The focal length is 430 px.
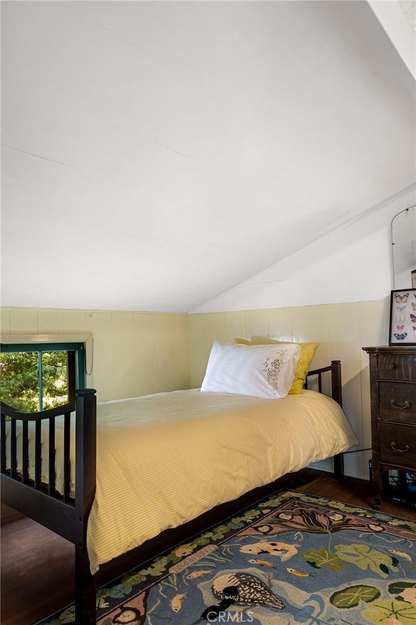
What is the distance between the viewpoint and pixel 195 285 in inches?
133

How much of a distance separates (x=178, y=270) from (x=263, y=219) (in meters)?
0.72

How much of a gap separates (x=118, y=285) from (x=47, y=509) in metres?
1.56

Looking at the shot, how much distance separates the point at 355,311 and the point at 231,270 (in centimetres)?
95

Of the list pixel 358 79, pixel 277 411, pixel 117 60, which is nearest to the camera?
pixel 117 60

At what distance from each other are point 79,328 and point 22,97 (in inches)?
78.4

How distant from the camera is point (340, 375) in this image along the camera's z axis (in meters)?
3.04

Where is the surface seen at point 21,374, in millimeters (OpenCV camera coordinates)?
(-1278, 420, 2928)

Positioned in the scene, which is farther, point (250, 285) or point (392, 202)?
point (250, 285)

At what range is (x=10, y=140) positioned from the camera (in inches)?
58.9

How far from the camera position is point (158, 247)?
100 inches

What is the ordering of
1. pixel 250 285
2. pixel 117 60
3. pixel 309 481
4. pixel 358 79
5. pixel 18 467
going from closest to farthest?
1. pixel 117 60
2. pixel 358 79
3. pixel 18 467
4. pixel 309 481
5. pixel 250 285

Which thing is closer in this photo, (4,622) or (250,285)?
(4,622)

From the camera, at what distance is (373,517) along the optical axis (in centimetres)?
234

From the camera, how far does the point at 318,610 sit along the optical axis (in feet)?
5.13

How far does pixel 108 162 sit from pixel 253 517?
198 centimetres

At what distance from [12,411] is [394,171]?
2335 millimetres

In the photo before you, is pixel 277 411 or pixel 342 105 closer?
pixel 342 105

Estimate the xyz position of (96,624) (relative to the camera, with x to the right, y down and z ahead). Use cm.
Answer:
(-39, 109, 150)

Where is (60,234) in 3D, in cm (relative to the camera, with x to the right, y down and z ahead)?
(-73, -39, 212)

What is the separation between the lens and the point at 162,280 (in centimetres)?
307

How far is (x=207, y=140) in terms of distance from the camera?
1.79 metres

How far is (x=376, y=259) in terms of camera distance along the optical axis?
115 inches
